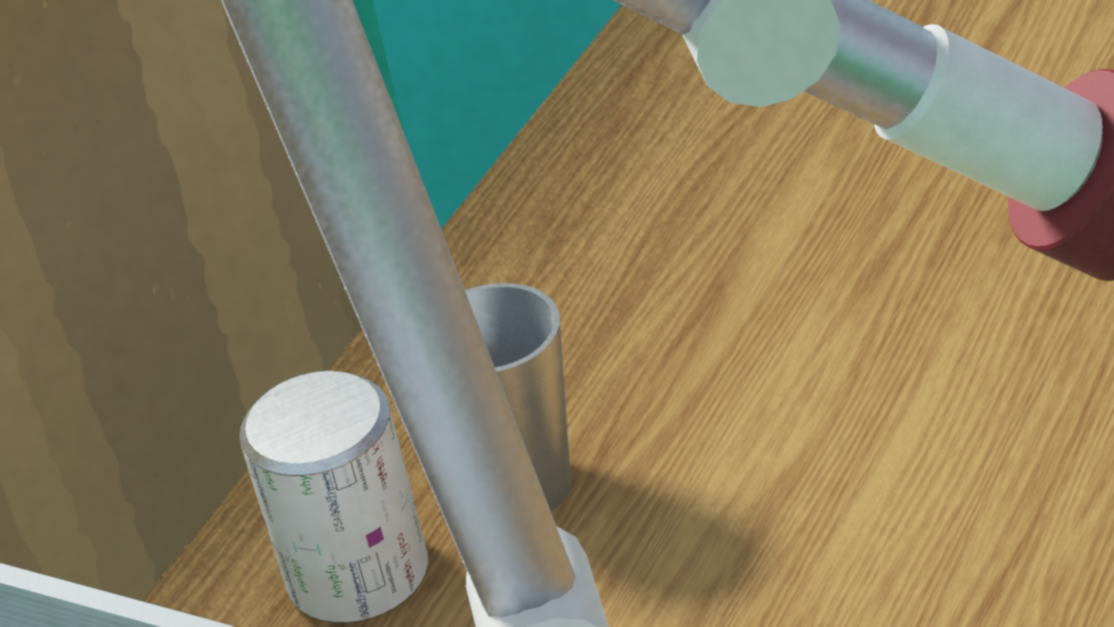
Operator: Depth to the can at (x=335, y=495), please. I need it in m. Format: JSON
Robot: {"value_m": 1.13}
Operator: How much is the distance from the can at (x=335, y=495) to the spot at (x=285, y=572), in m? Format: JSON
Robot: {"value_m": 0.07}
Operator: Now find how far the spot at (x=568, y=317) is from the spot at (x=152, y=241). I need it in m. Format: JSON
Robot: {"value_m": 0.42}
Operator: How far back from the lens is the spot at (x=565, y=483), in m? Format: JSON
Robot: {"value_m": 1.22}
